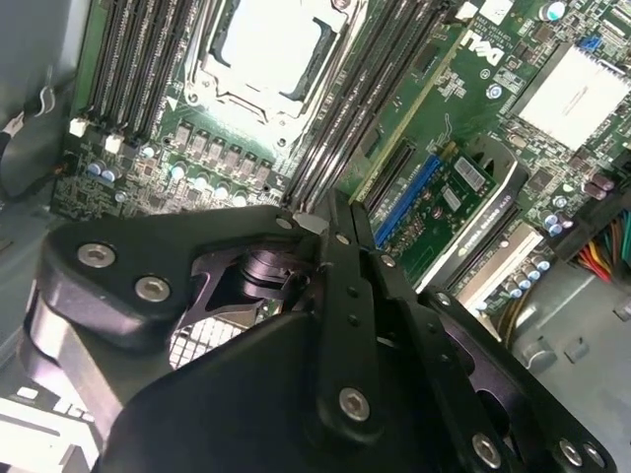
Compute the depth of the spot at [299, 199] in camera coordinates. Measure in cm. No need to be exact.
25 centimeters
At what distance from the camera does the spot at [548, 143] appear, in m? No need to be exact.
0.23 meters
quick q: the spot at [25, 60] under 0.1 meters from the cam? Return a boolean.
False
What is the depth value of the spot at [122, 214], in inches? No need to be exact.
10 inches
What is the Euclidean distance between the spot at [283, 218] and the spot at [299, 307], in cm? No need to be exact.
3 centimeters
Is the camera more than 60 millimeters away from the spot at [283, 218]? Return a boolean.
True
